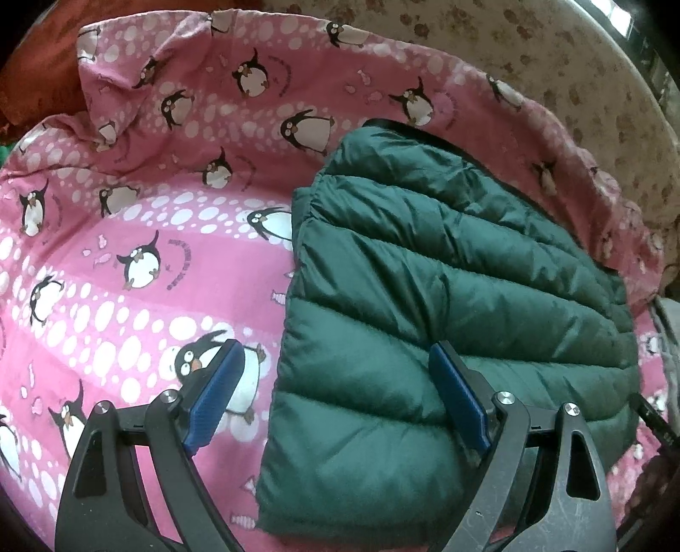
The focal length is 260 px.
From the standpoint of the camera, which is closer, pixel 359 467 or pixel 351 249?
pixel 359 467

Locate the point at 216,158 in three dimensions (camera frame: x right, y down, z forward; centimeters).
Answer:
(-13.2, -13.3, 24.6)

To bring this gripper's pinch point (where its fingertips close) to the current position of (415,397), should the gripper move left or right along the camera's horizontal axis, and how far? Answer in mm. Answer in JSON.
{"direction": "right", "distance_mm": 32}

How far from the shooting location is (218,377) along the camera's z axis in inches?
3.32

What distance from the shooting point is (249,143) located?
0.787 feet

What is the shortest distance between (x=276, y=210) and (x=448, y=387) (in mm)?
201

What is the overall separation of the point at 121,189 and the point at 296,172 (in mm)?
198

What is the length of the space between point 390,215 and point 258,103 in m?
0.215

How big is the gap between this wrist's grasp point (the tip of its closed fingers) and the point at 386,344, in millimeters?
32

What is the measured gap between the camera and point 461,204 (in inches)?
5.35

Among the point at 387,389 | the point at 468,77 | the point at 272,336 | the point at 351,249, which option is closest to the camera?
the point at 387,389

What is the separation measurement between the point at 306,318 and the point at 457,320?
0.069 metres

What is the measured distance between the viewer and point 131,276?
0.152 metres

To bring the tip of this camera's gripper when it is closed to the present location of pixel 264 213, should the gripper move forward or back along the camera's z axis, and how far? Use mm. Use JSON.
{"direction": "forward", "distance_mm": 92}

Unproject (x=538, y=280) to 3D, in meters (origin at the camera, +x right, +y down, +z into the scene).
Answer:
(0.116, 0.001, 0.119)

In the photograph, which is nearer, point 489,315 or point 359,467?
point 359,467

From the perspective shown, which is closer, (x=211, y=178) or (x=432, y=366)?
(x=432, y=366)

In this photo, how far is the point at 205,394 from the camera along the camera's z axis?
0.238 feet

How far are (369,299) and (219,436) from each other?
4.03 inches

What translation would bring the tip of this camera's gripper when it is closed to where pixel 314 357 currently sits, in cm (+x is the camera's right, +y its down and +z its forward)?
(-0.8, -0.4, -3.2)

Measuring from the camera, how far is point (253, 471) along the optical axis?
0.329 ft

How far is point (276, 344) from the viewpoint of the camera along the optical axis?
148 mm

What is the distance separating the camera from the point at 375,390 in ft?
0.309

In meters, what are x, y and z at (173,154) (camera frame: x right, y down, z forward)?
(-0.186, -0.141, 0.231)

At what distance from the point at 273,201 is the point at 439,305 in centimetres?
18.8

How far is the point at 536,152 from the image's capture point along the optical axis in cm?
21.5

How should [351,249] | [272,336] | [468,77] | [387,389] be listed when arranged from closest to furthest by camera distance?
1. [387,389]
2. [351,249]
3. [272,336]
4. [468,77]
